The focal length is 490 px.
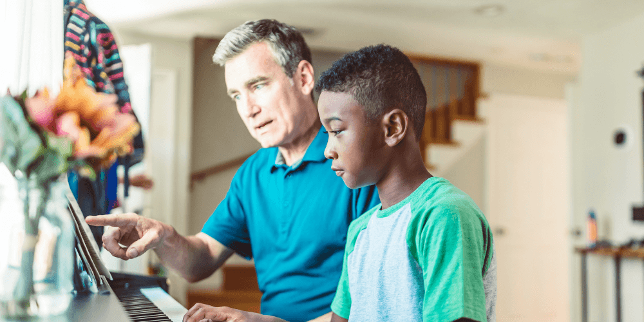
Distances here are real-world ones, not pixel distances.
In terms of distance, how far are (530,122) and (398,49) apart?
188 inches

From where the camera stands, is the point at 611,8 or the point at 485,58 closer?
the point at 611,8

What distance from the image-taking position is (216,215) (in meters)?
1.30

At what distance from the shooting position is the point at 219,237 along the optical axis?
127 centimetres

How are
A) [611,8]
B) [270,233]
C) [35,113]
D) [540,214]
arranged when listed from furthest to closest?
[540,214] → [611,8] → [270,233] → [35,113]

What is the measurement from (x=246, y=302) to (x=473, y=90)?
10.0 ft

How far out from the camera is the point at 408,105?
835mm

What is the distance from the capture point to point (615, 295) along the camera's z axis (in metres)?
3.44

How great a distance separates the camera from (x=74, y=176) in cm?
114

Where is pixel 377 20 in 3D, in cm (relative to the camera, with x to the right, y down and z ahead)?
(43, -109, 379)

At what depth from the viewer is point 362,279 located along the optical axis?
848 millimetres

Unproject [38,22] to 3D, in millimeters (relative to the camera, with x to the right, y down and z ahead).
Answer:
(-696, -340, 1204)

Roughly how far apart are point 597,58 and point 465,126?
1.32m

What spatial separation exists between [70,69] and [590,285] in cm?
402

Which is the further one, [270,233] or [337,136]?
[270,233]

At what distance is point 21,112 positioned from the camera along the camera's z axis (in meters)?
0.65

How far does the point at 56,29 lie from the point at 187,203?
321cm

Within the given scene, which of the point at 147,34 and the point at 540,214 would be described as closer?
the point at 147,34

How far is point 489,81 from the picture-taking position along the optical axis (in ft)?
16.7

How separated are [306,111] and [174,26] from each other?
315 cm

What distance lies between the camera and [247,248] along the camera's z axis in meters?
1.31

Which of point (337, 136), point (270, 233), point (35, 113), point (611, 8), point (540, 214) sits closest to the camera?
point (35, 113)

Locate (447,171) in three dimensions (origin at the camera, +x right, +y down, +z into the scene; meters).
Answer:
(1.23, 0.10, 4.81)
